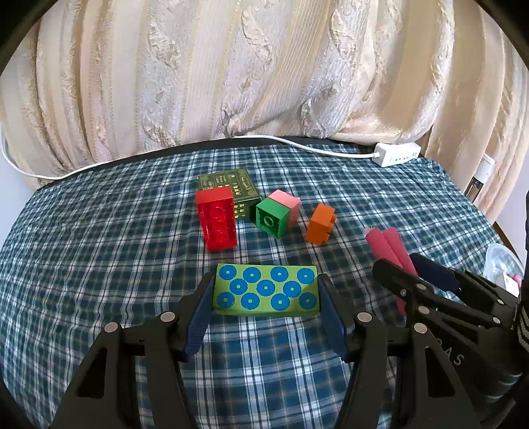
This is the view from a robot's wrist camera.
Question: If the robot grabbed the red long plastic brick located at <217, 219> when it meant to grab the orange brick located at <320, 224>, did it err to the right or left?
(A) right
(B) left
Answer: B

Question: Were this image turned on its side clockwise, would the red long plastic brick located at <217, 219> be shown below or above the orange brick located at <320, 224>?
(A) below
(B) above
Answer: B

